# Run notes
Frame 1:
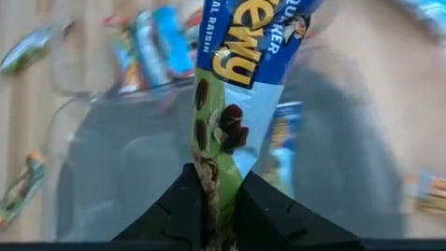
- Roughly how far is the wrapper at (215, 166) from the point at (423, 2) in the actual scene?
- 33.3 cm
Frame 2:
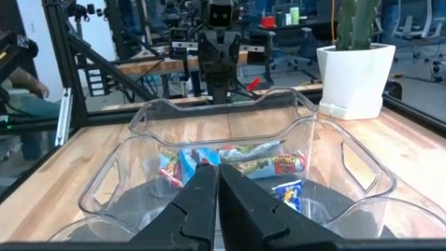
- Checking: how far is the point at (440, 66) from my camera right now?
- 390.5 cm
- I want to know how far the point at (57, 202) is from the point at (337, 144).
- 46.5 cm
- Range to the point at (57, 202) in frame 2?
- 43.5 cm
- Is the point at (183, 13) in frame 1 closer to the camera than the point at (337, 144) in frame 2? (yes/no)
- yes
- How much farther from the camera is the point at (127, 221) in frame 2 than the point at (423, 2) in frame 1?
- 6.5 cm
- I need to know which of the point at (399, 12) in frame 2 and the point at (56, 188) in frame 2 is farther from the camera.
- the point at (399, 12) in frame 2
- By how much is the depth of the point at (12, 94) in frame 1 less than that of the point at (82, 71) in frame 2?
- 37.0 cm
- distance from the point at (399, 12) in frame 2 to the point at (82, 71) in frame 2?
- 522.4 cm
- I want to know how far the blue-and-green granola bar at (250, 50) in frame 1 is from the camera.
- 7.8 cm
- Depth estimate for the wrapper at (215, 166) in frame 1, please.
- 8.4 cm
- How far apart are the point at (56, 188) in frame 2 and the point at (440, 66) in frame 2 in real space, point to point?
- 454.3 cm
